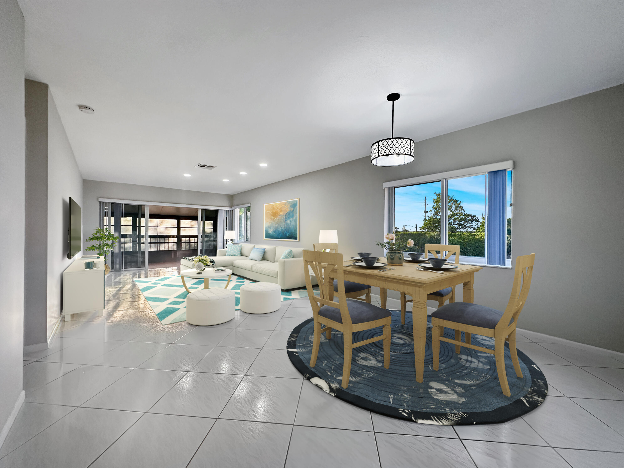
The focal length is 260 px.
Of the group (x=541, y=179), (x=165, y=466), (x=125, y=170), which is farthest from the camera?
(x=125, y=170)

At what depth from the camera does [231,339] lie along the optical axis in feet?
8.78

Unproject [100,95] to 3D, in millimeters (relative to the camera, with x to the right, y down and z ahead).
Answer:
(-2101, -1378, 2635)

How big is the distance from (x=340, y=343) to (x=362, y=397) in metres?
0.86

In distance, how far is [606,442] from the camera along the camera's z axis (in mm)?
1392

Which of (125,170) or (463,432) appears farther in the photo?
(125,170)

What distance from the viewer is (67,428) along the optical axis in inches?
57.4

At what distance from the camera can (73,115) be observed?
3104 mm

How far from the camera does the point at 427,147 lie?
377cm

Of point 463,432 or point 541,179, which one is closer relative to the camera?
point 463,432

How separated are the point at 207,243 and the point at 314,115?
7.07 meters

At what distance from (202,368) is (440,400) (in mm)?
1753

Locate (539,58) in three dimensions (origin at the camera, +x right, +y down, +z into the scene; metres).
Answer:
(1.75, -1.35, 2.04)

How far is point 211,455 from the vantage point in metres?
1.30

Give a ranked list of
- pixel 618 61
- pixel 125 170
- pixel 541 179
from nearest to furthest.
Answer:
pixel 618 61, pixel 541 179, pixel 125 170

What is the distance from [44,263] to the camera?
2.47m

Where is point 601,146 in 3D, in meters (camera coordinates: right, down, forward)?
(2.69, -0.81, 2.46)

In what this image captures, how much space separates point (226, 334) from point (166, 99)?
8.21 ft

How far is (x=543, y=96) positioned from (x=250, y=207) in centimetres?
679

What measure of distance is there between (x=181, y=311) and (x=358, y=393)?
277cm

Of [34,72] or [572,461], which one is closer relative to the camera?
[572,461]

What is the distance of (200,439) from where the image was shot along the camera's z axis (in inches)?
55.2

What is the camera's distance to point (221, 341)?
104 inches
